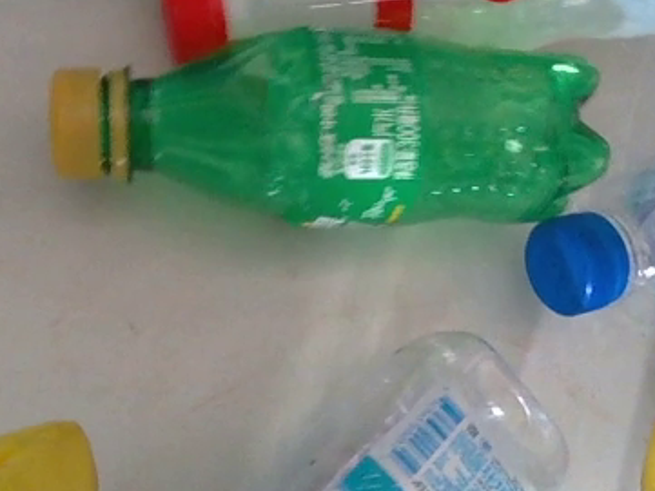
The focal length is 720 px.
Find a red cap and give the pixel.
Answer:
(195,15)

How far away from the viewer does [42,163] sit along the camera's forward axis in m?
0.213

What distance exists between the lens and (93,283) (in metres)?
0.210

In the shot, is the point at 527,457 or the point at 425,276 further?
the point at 425,276

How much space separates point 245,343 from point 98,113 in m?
0.081

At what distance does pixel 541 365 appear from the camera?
250mm

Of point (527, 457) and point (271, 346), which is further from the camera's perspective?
point (271, 346)

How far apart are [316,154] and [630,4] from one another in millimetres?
143

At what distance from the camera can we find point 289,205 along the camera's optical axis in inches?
7.63

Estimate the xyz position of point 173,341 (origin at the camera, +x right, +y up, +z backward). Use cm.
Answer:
(-4.5, -2.8, -21.3)

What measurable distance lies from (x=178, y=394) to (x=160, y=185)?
63 mm

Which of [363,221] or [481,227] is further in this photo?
[481,227]

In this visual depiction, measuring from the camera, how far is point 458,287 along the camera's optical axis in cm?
24.7

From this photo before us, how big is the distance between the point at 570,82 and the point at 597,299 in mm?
69

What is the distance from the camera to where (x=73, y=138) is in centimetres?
18.2

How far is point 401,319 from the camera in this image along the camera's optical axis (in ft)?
0.779

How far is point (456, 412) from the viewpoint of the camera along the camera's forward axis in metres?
0.180

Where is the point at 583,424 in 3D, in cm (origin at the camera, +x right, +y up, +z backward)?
(8.9, -6.2, -24.9)
